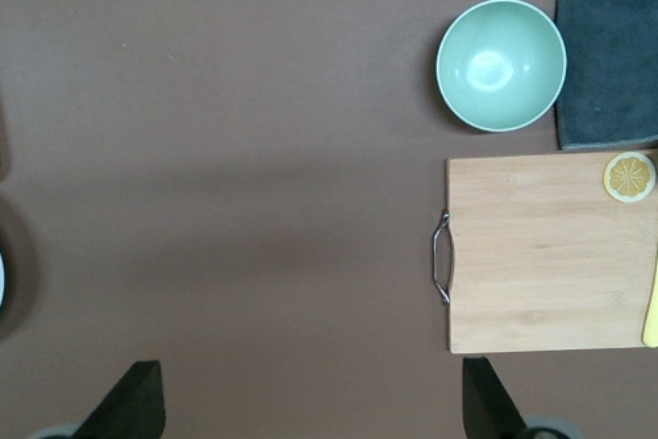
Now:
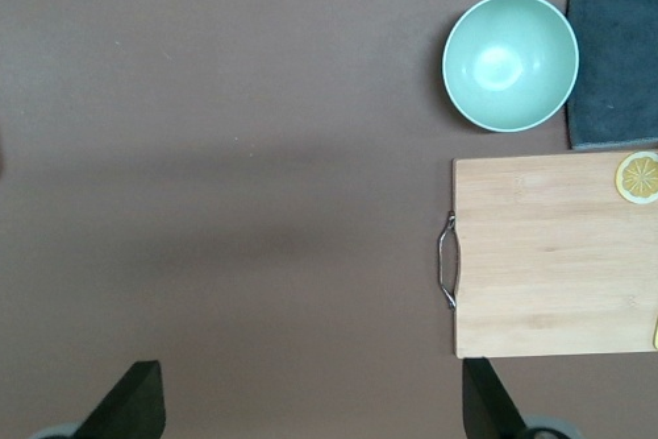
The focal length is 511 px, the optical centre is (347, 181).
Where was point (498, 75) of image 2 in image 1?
[489, 78]
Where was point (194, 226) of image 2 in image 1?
[195, 223]
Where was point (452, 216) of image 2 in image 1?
[445, 214]
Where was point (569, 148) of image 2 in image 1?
[558, 148]
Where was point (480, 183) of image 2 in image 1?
[473, 182]
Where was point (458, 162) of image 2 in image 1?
[451, 162]
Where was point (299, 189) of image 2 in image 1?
[298, 187]
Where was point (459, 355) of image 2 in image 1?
[454, 350]
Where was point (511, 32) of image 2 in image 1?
[502, 36]
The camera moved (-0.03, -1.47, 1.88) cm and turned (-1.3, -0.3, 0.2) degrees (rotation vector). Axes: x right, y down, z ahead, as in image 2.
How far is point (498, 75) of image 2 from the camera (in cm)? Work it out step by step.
Same point in image 1: (489, 78)
Lens distortion: small
Without the rotation = (489, 78) rotated by (1.3, 0.3, -0.2) degrees = (492, 65)
Parallax in y = 65 - 75 = -10 px
Pixels from centre = 65 - 181 = -116 px
Depth = (focal length * move down - pixels from centre * move ahead) / parallax = (511 * (-1.47) - (-116) * 1.88) / (-10) = (-751.17 - (-218.08)) / (-10) = -533.09 / (-10) = 53.3 cm
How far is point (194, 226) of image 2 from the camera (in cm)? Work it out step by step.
Same point in image 1: (195, 223)
Lens distortion: small
Without the rotation = (195, 223) rotated by (1.3, 0.3, -0.2) degrees = (198, 212)
Parallax in y = 212 - 226 = -14 px
Pixels from centre = 212 - 181 = 31 px
Depth = (focal length * move down - pixels from centre * move ahead) / parallax = (511 * (-1.47) - 31 * 1.88) / (-14) = (-751.17 - 58.28) / (-14) = -809.45 / (-14) = 57.8 cm
